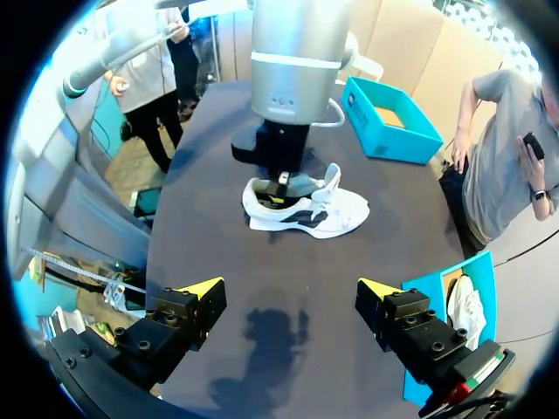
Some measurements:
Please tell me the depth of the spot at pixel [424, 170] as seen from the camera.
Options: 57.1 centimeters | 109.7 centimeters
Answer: 57.1 centimeters
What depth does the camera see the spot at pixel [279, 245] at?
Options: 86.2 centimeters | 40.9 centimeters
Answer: 40.9 centimeters
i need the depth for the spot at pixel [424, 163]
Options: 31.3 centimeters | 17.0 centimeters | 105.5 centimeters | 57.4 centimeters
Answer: 57.4 centimeters
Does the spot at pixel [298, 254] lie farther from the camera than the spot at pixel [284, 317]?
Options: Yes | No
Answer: Yes
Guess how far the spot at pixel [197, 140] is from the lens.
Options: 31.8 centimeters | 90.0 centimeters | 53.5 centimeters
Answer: 53.5 centimeters
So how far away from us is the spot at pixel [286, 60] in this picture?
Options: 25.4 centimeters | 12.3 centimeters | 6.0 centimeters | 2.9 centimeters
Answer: 12.3 centimeters
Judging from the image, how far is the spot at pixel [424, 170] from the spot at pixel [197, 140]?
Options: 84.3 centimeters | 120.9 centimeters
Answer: 84.3 centimeters
